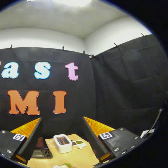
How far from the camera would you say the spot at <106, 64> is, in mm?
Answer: 1082 mm
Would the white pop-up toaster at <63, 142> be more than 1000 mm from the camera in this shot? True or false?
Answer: False
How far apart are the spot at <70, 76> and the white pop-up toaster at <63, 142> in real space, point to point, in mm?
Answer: 846 mm
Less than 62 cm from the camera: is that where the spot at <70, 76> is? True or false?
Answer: False
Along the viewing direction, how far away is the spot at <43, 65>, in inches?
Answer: 31.1 in
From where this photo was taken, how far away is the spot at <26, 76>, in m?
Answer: 0.641 m
